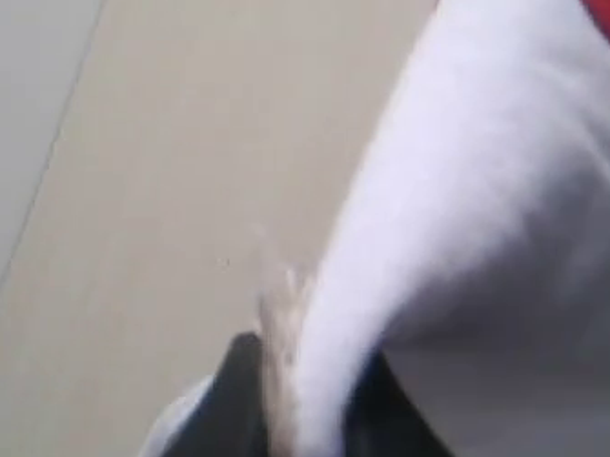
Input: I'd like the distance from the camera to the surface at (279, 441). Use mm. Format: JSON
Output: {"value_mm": 91}
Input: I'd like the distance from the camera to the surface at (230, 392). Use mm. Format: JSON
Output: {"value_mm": 99}
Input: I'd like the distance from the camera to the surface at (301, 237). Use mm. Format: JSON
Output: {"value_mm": 578}
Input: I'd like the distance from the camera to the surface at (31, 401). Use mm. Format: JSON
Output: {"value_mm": 693}
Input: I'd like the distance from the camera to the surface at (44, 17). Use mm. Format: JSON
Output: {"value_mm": 705}
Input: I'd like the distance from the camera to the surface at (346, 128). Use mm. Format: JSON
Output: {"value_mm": 572}
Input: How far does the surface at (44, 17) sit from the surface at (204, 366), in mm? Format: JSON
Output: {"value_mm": 313}
